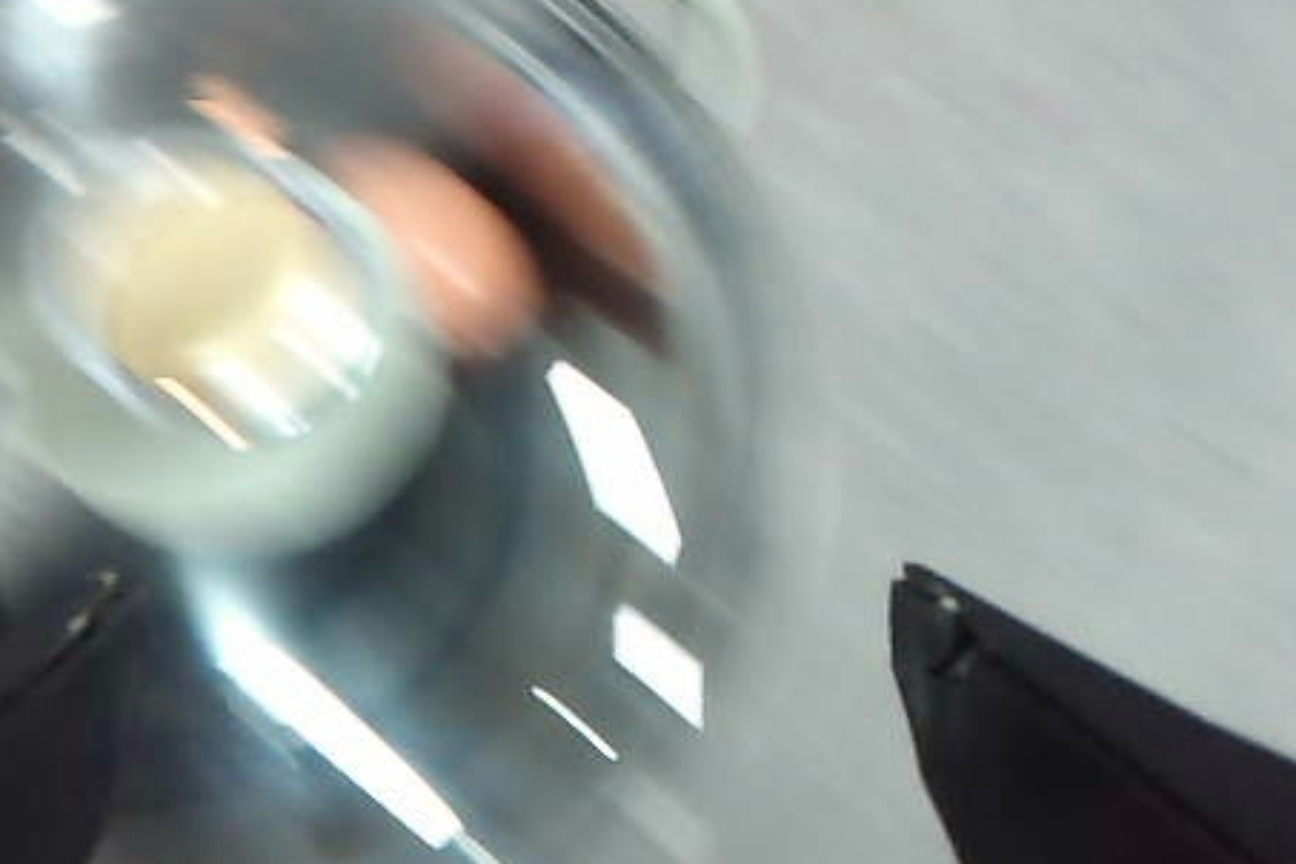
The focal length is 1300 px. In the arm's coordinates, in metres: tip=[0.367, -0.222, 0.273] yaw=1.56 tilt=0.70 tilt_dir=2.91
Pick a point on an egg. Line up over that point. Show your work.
Egg: pixel (444, 238)
Going straight down, the gripper lands at: (357, 729)
Error right in the image ≈ 0.011 m
Error up in the image ≈ 0.111 m
Image right, in the arm's axes = (cos(yaw), sin(yaw)) = (cos(1.56), sin(1.56)) = (0.011, 1.000)
Image up, in the arm's axes = (-sin(yaw), cos(yaw)) = (-1.000, 0.011)
Move = error right × image right + error up × image up = 0.011 × (0.011, 1.000) + 0.111 × (-1.000, 0.011) = (-0.111, 0.012) m
Target = tip + move = (0.367, -0.222) + (-0.111, 0.012) = (0.256, -0.210) m
Length of the move = √((-0.111)² + 0.012²) = 0.112 m
Lined up before moving (within 0.02 m)? 0.112 ≥ 0.02, so no
